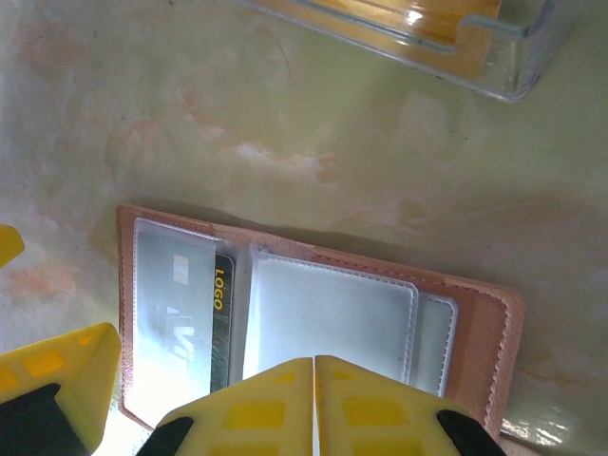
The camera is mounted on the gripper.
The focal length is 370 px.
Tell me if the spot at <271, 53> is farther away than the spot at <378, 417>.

Yep

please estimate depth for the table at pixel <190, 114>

14.5 centimetres

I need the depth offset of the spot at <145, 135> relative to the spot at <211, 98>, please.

2.2 centimetres

